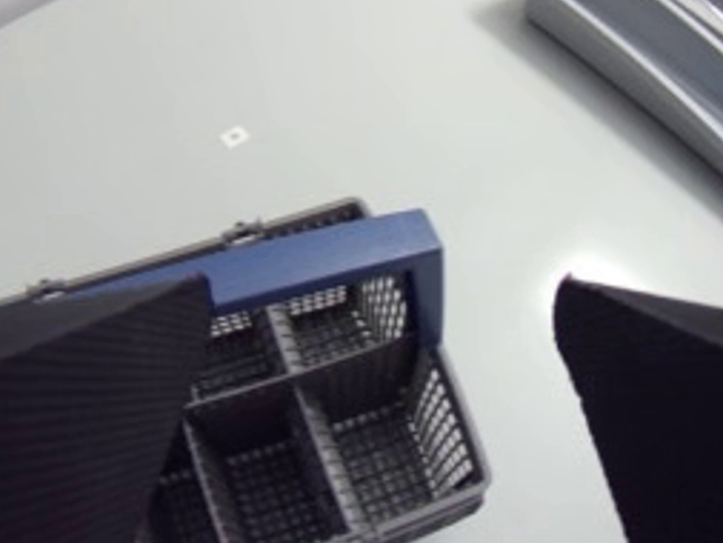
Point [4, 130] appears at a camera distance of 47.2 centimetres.
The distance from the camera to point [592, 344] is 9.7 centimetres.
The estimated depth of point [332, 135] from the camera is 47.3 centimetres.
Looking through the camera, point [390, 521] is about 24.2 centimetres away.
